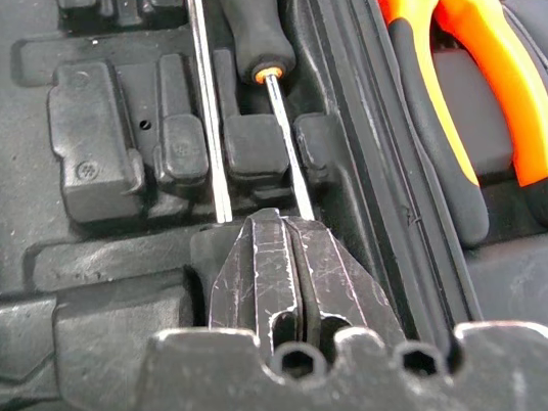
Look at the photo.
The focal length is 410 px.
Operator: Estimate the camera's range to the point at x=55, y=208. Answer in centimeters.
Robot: about 11.7 centimeters
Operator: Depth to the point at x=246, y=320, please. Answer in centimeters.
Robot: about 6.5 centimeters
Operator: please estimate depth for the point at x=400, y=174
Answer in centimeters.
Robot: about 11.9 centimeters
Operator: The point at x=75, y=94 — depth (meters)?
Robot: about 0.113 meters
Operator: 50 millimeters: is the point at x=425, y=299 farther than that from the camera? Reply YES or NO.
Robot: YES
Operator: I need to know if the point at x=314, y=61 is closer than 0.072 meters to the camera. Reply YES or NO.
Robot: NO
